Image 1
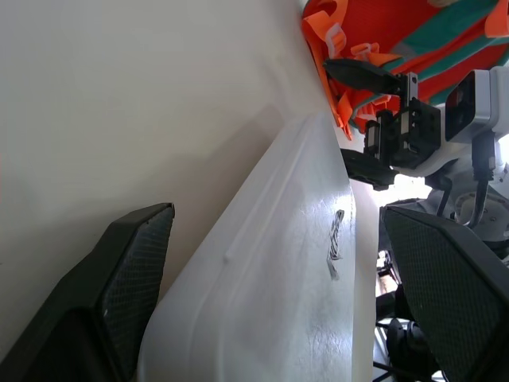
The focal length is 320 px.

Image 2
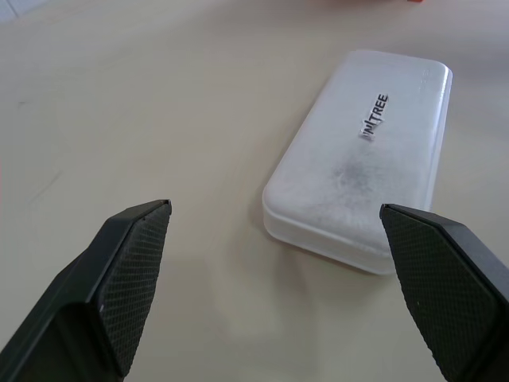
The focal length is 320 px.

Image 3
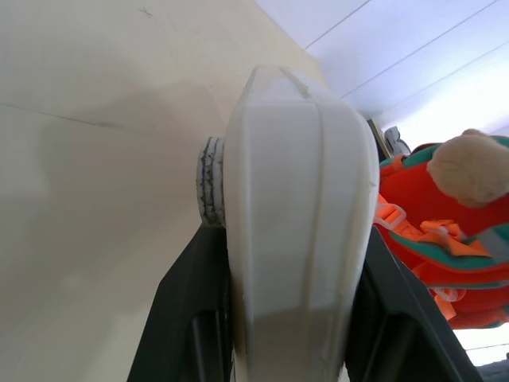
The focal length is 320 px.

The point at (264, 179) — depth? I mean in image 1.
About 11.8 cm.
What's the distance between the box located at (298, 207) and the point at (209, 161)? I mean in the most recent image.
About 2.4 cm.
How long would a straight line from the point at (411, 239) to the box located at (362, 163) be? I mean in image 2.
About 7.4 cm.
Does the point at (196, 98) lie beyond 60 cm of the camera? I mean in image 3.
No.
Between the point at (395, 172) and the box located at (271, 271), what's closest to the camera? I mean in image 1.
The box located at (271, 271).
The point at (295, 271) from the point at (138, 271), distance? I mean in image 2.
About 9.5 cm.
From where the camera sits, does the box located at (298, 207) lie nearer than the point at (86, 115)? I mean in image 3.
Yes.
